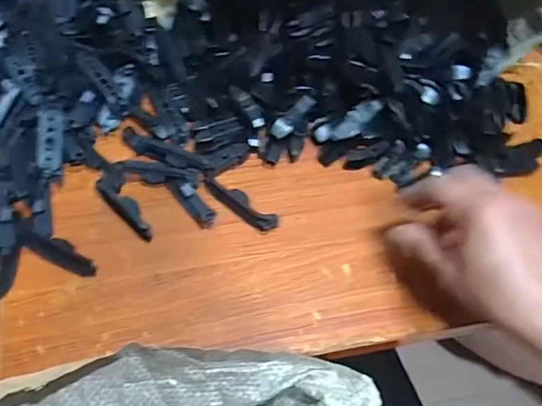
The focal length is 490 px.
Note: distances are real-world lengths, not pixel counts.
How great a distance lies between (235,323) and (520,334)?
197mm

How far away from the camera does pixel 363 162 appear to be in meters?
0.471

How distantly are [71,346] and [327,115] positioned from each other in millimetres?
317

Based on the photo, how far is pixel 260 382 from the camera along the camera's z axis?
356mm

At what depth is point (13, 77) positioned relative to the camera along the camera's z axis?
1.456 feet

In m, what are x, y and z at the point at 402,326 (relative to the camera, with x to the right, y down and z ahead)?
(0.103, 0.097, 0.394)

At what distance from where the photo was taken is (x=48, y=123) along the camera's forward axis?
1.376 feet

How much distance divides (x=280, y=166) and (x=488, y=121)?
0.675 ft

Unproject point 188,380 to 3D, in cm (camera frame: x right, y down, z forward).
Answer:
(-6.0, 13.0, 35.5)

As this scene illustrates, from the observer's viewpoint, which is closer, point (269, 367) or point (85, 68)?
point (269, 367)

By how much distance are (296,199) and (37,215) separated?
0.734ft

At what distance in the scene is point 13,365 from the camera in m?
0.343

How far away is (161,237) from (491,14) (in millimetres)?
429

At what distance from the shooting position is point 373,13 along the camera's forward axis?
496 millimetres

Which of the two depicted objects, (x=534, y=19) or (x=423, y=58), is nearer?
(x=423, y=58)

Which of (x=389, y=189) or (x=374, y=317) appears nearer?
(x=374, y=317)

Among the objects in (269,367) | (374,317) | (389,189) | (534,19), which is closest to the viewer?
(269,367)

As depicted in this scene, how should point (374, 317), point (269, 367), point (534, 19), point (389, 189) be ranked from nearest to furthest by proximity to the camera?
1. point (269, 367)
2. point (374, 317)
3. point (389, 189)
4. point (534, 19)

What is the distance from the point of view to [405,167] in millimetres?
467

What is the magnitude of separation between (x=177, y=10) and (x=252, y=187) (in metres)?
0.215

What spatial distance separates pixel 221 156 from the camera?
1.481 feet

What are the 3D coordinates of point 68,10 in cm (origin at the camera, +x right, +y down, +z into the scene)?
(-21.4, -20.4, 50.9)

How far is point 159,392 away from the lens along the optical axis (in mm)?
353
